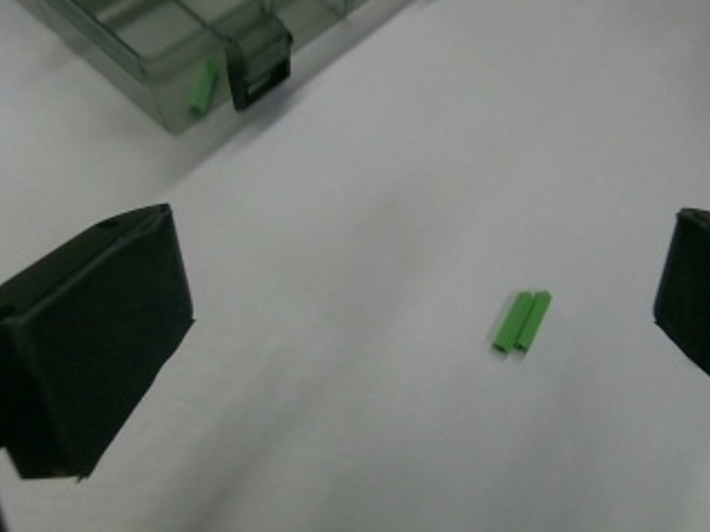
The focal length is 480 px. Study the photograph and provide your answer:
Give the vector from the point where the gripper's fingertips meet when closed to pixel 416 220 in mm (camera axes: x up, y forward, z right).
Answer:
(13, 79, 10)

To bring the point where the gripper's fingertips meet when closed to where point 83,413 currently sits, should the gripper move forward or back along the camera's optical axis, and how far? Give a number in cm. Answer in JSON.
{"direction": "back", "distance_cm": 4.1}

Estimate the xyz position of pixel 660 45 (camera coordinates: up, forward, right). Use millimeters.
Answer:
(119, 245, 165)

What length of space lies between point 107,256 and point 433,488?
12.4 cm

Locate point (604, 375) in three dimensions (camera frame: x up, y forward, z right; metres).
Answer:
(-0.041, 0.173, 0.094)

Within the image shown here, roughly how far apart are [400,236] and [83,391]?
131 millimetres

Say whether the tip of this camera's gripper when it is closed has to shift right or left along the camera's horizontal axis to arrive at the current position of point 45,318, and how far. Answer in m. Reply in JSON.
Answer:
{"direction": "left", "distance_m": 0.050}

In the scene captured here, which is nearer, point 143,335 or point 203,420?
point 143,335

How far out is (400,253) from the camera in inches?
7.10

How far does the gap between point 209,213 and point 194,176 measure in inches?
0.65

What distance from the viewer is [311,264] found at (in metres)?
0.17

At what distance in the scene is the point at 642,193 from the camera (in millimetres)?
207

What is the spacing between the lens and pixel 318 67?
0.21m

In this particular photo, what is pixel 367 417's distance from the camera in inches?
6.19

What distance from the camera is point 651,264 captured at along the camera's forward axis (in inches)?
7.62

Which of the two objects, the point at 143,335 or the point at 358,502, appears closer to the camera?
the point at 143,335

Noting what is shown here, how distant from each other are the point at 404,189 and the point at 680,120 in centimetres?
15.3

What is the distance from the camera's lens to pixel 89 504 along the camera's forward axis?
14.0 centimetres

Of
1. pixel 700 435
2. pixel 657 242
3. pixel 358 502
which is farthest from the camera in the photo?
pixel 657 242

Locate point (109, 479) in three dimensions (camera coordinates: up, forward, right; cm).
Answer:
(-6.1, 14.3, -7.0)

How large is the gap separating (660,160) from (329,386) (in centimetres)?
18.6

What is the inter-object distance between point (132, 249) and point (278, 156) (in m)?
0.12

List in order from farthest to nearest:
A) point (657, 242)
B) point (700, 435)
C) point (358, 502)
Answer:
point (657, 242), point (700, 435), point (358, 502)

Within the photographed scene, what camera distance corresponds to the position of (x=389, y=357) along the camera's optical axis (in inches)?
6.50

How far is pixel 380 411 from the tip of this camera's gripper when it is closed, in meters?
0.07

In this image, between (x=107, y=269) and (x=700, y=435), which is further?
(x=700, y=435)

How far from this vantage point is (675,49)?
0.25 metres
